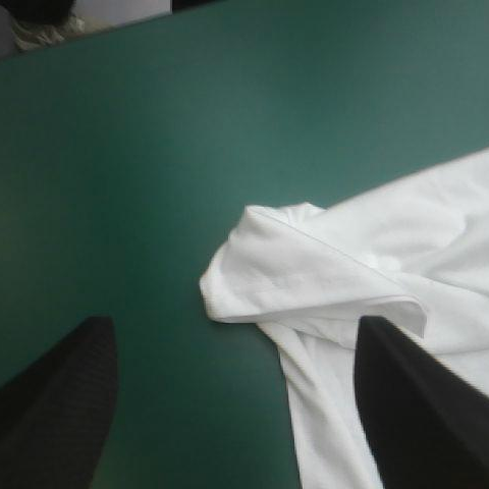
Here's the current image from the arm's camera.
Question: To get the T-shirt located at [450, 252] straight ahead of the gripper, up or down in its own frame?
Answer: In the tool frame, the vertical direction toward the T-shirt located at [450, 252] is down.

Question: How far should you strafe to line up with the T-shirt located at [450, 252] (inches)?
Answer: The off-center distance of the T-shirt located at [450, 252] from the gripper centerline is 5.9 in to the right.

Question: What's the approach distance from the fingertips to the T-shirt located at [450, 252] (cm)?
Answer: Along the tool axis, the T-shirt located at [450, 252] sits beyond the tool tip by 22.1 cm.

